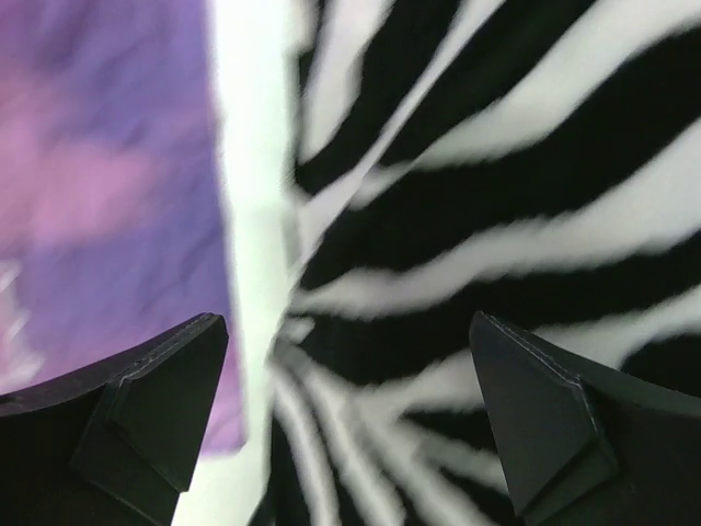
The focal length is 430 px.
Could you check which is nearer to the camera, the surface at (552, 75) or the surface at (318, 282)?
Answer:
The surface at (552, 75).
Given 60 centimetres, is the surface at (229, 36) nearer the camera than that? True or false?
Answer:
True.
Camera distance of the surface at (563, 218), in cm? Round it. Don't use digits.
Answer:
Fifteen centimetres.
Nearer to camera: the surface at (575, 419), or the surface at (226, 199)?
Answer:
The surface at (575, 419).
Checking: how far is the surface at (216, 265) from my camera right now, in cm? Round it. Don't use digits.
Answer:
Thirty-four centimetres.
